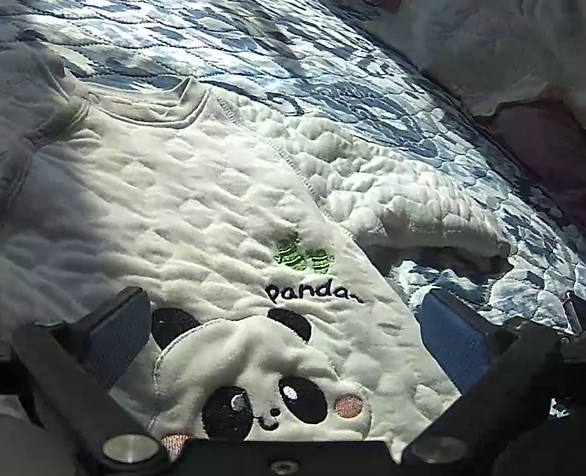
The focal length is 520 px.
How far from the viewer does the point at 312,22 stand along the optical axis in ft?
2.54

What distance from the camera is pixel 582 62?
32.89 inches

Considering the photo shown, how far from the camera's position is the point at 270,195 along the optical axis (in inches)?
12.36

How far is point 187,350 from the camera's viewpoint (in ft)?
0.68

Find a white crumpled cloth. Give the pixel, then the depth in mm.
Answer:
[514,17], 901 mm

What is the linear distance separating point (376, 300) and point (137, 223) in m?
0.13

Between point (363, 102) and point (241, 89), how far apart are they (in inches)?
8.42

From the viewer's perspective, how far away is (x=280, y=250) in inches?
11.26

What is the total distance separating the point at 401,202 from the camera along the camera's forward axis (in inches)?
15.00

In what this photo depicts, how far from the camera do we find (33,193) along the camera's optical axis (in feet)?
0.69

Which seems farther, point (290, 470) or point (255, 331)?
point (255, 331)

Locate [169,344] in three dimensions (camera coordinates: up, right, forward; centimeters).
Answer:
(-4.3, -4.9, 20.4)

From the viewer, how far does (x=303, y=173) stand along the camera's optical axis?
1.159 feet

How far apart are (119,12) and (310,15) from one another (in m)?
0.46

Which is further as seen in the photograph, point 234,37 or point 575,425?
point 234,37

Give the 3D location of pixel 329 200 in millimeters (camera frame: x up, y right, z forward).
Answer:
(25, 25, 354)

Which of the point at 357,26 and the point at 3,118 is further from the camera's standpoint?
the point at 357,26

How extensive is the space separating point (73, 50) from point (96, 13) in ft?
0.27
